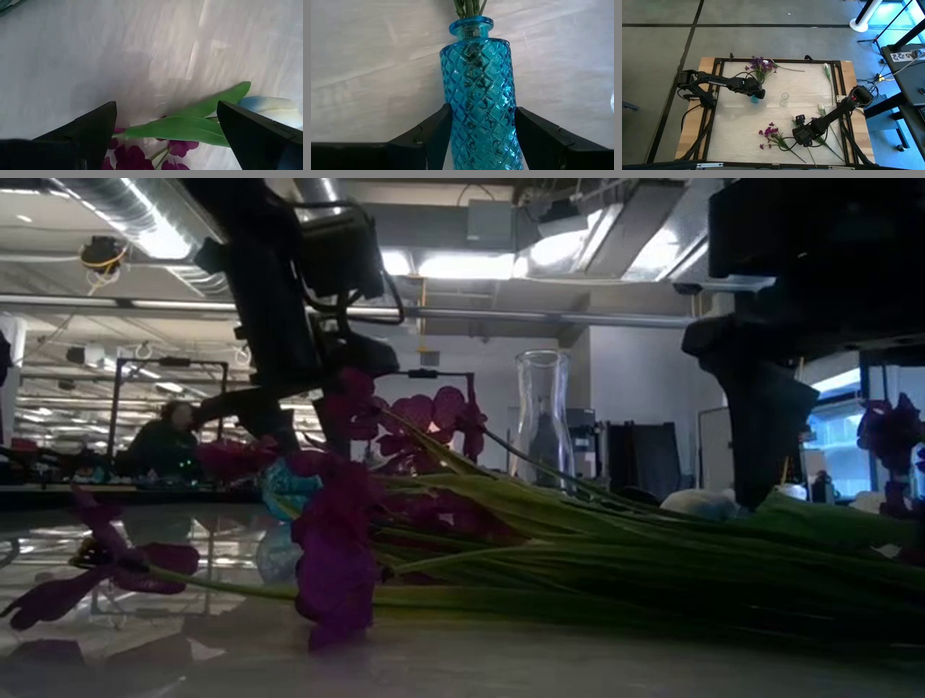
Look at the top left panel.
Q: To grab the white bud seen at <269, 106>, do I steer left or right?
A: Right.
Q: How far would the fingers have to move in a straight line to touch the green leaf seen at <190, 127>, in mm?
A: Approximately 22 mm.
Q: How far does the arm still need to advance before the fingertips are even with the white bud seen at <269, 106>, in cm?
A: Approximately 1.0 cm.
